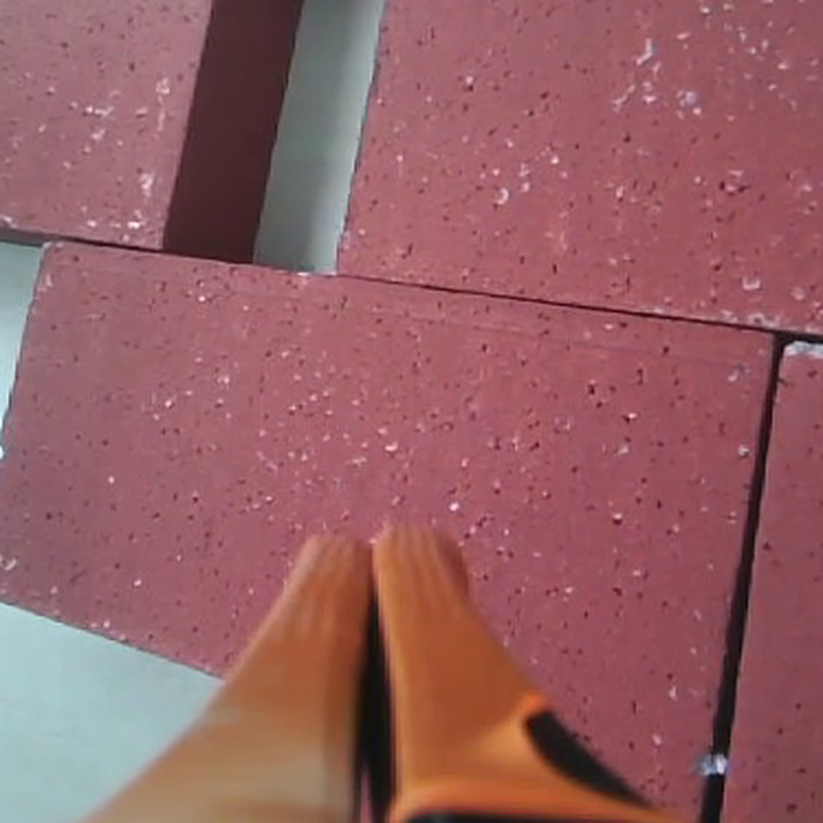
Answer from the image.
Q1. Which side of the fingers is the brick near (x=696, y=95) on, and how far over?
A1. 0.083m right, more or less.

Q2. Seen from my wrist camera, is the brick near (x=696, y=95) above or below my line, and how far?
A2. 0.030m up in the tool frame.

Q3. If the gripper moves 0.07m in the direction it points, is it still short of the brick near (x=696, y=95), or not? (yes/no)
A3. yes

